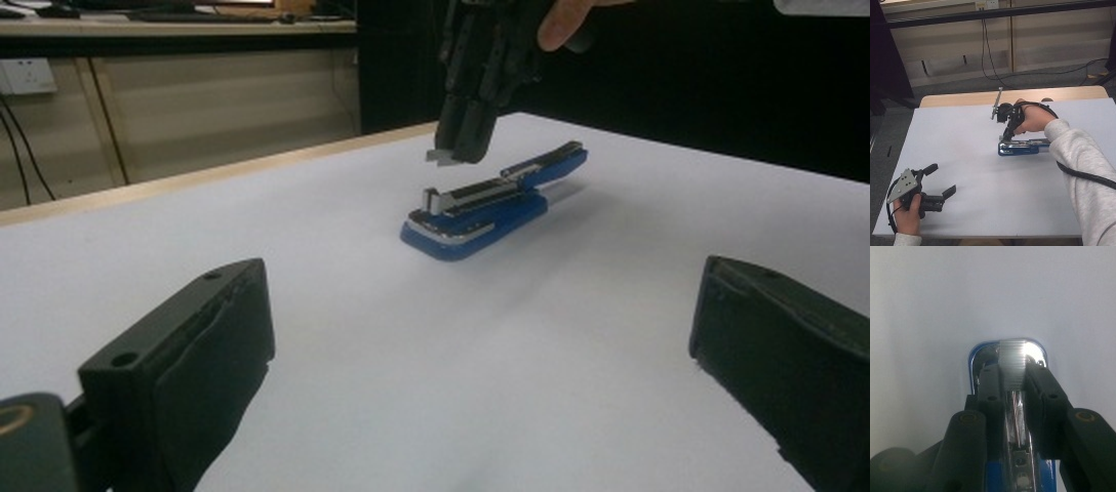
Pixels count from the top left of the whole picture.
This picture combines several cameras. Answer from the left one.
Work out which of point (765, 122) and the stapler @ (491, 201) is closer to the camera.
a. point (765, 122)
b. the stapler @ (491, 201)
b
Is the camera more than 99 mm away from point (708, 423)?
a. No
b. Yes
b
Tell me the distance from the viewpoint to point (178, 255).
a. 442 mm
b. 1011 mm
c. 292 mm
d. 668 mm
c
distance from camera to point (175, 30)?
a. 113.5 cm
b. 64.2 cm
a
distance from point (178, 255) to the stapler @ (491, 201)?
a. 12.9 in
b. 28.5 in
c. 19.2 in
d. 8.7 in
d
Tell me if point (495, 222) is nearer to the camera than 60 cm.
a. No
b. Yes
b
